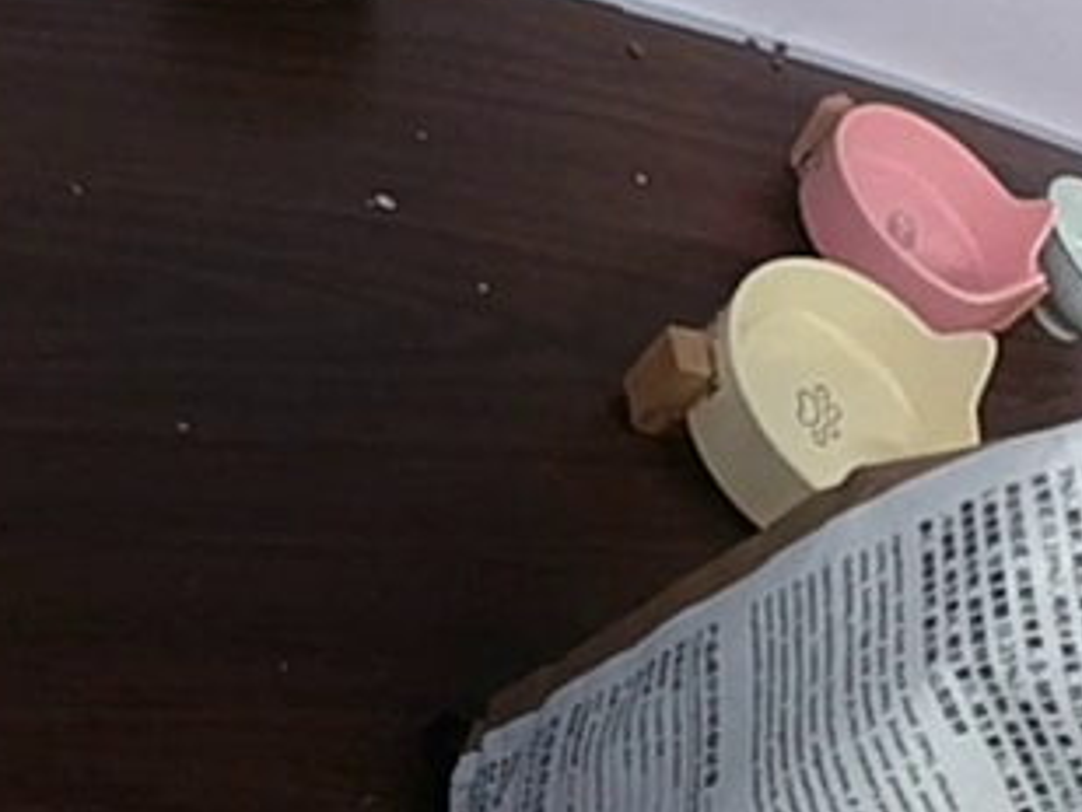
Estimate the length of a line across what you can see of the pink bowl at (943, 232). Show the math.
Physical size: about 12.8 cm
Edge pixels: (819, 151), (1043, 296)
Size in the image = sqrt((1043 - 819)^2 + (296 - 151)^2) = 267 px
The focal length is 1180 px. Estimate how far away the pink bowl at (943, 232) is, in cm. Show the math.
Distance = focal length * physical size / size in the image = 1180 * 12.8 / 267 = 56.6 cm
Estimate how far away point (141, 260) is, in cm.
41.5
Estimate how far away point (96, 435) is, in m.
0.373
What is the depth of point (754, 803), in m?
0.216
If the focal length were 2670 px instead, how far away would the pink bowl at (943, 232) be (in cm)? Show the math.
Distance = focal length * physical size / size in the image = 2670 * 12.8 / 267 = 128.0 cm
